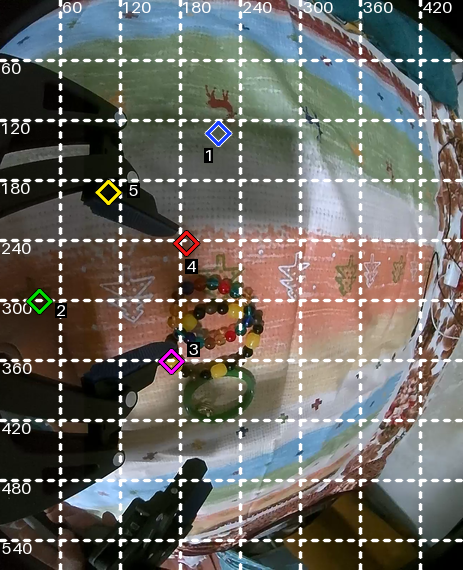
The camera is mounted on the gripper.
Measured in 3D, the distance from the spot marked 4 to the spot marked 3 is 9.5 cm.
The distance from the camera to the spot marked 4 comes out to 14.9 cm.
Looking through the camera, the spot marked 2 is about 11.8 cm away.
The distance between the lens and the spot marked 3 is 16.8 cm.
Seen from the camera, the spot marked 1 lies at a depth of 12.9 cm.
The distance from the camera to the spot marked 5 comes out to 6.5 cm.
